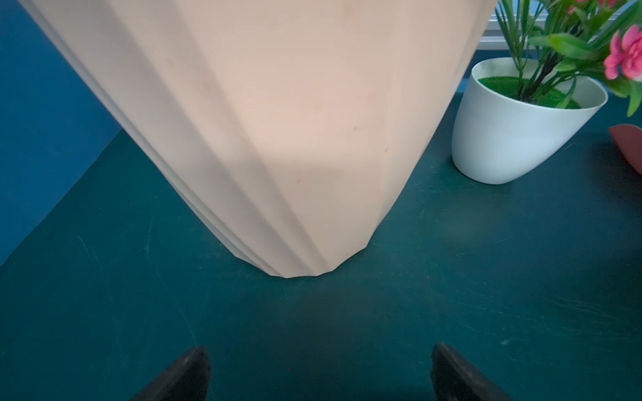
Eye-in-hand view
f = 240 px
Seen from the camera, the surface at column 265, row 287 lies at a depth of 0.17 meters.
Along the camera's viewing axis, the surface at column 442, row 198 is 0.22 meters out.
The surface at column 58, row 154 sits 0.22 meters from the camera.
